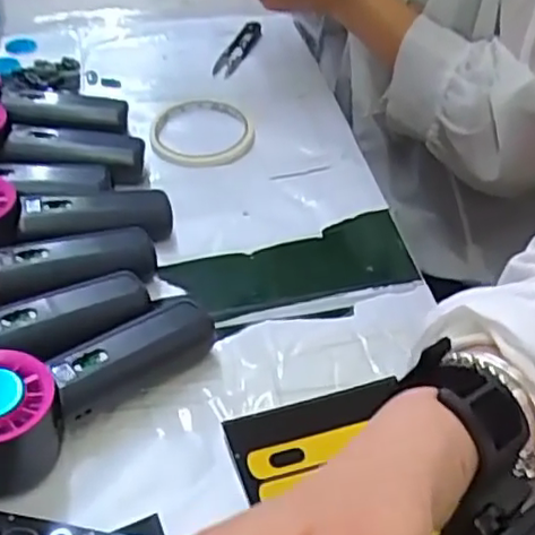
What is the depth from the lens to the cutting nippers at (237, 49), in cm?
71.7
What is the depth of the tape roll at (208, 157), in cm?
59.5
